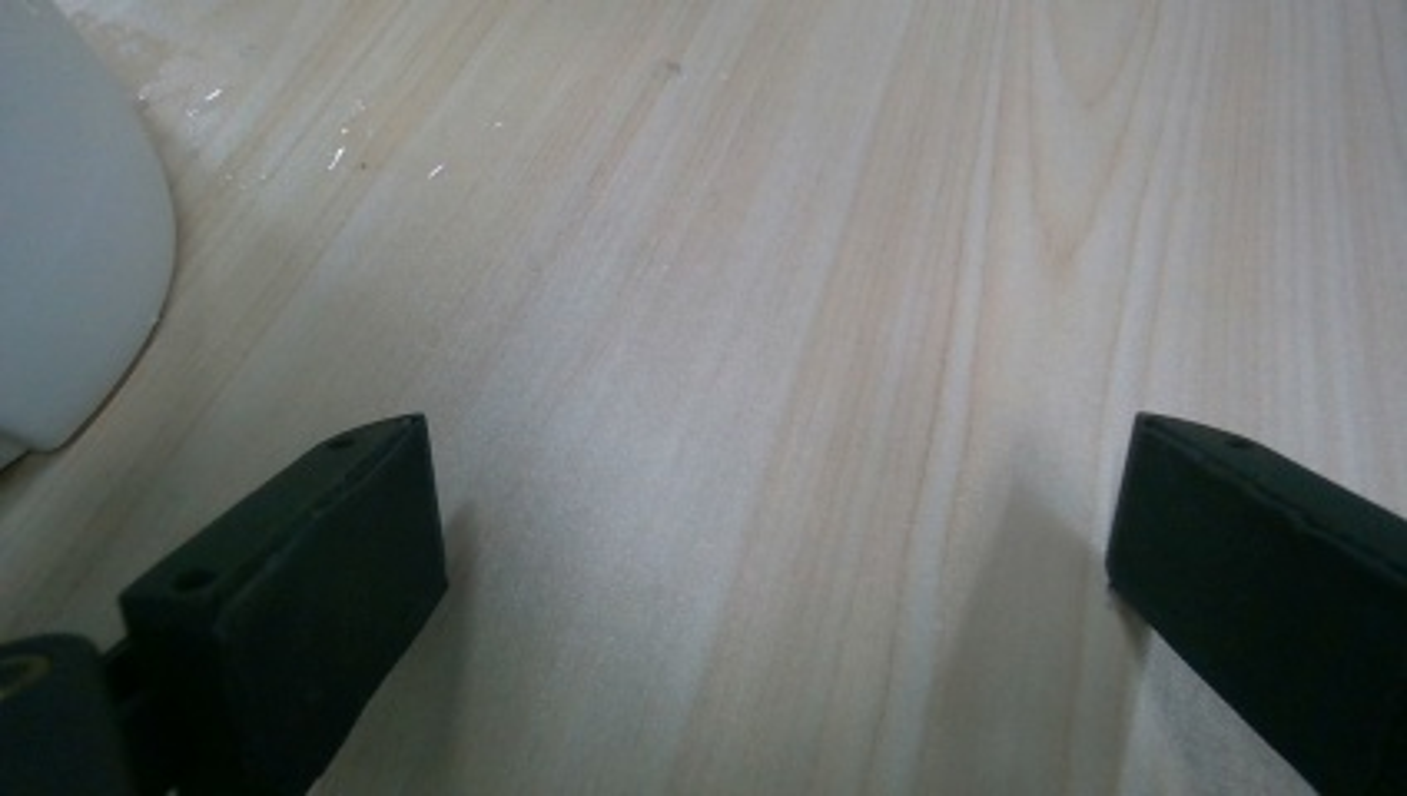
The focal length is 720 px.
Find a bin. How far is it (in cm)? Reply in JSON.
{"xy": [68, 250], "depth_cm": 9.5}
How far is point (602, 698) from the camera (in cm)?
9.0
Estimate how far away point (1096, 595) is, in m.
0.097
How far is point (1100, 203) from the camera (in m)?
0.130
